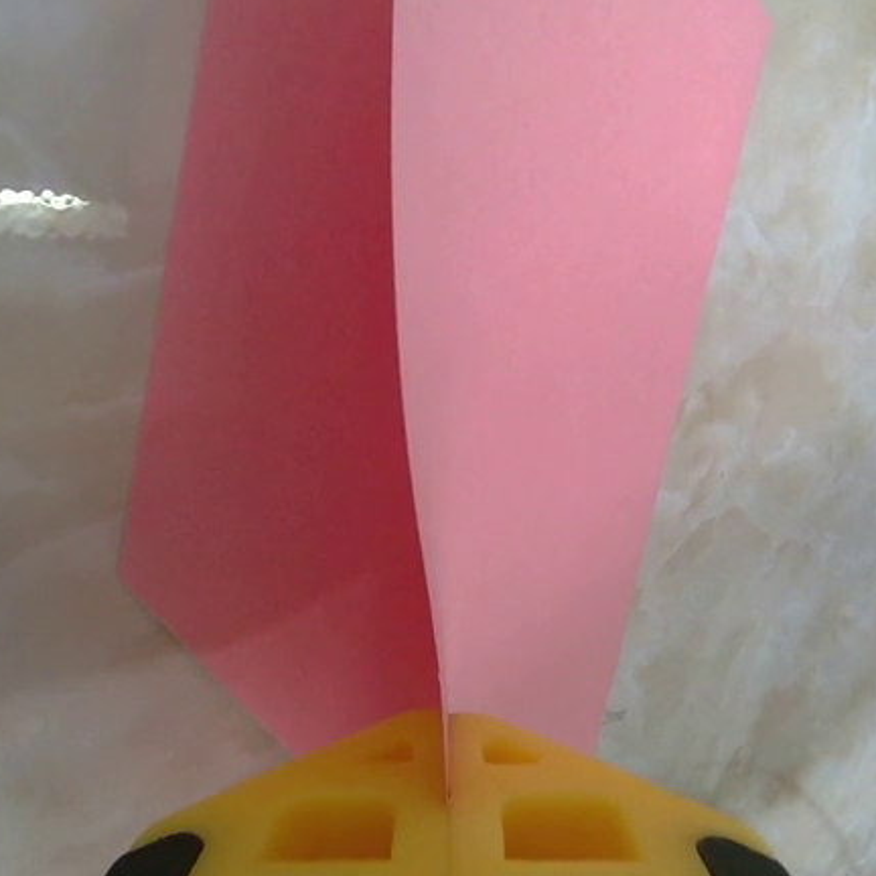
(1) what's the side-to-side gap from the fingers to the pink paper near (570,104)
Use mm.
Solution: Right: 17 millimetres
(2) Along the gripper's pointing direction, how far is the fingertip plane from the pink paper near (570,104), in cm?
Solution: 5.7 centimetres
